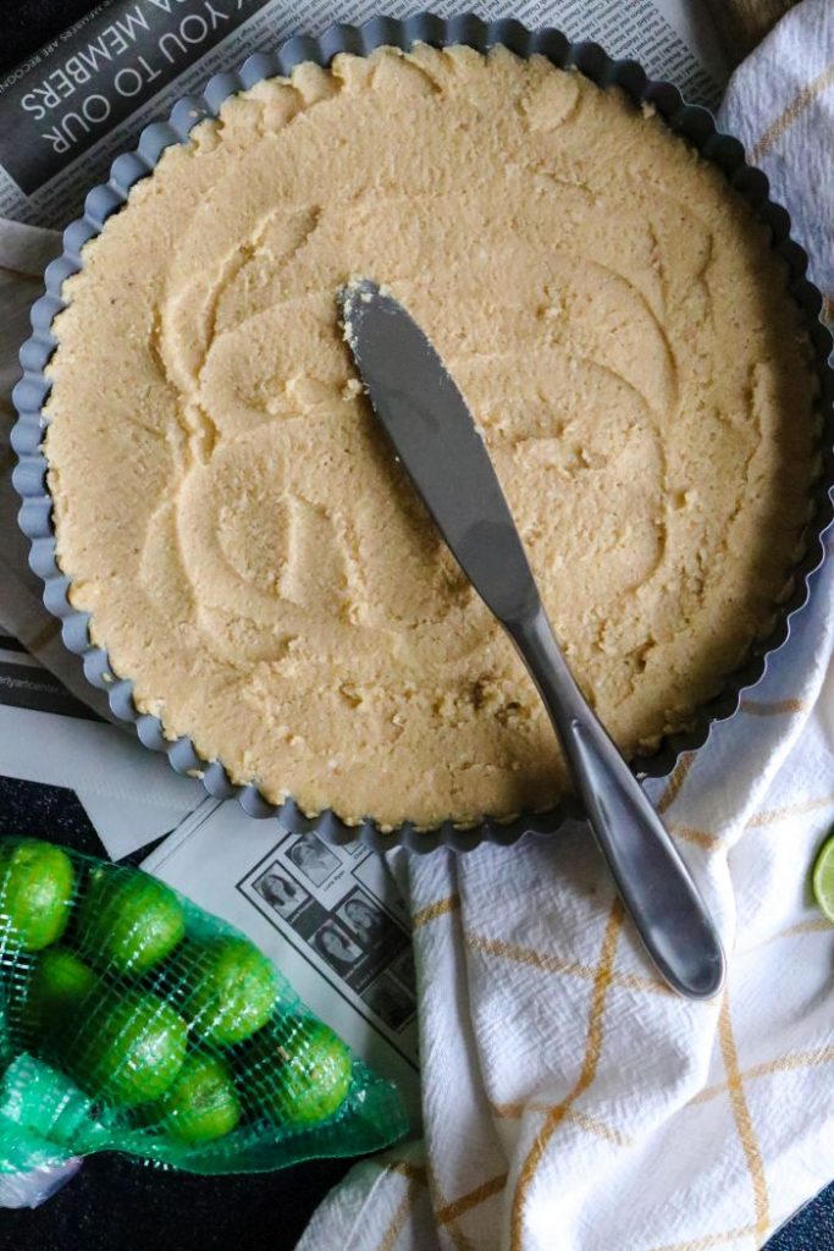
Operator: The metal knife @ (x=524, y=620) — how long is it in millimeters?
Robot: roughly 240 millimetres
Operator: Give an estimate of the overall length of the knife handle. (in millimeters)
Robot: roughly 126 millimetres
Operator: Width across the green lime @ (x=127, y=1047), please. (in millimeters)
Robot: roughly 37 millimetres
Operator: Test: the pressed dough width greater than 100 millimetres?
Robot: yes
Operator: real length of the knife blade in millimeters?
Robot: roughly 114 millimetres
Operator: Let me know whether the knife blade exceeds 50 millimetres in width.
Robot: no
